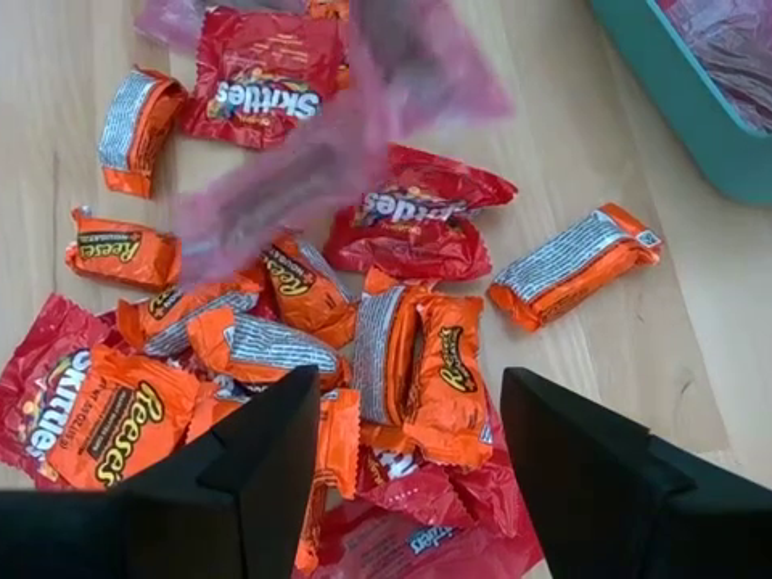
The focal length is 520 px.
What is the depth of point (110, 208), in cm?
28.0
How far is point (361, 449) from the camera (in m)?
0.225
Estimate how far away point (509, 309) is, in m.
0.232
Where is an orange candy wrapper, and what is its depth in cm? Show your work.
Pixel: (542, 287)
Edges: (499, 307), (644, 226)
Apparent size = sqrt((644 - 499)^2 + (307 - 226)^2) = 166 px
Physical size ≈ 7.6 cm
Depth = focal length * physical size / apparent size = 520 * 7.6 / 166 = 23.8 cm
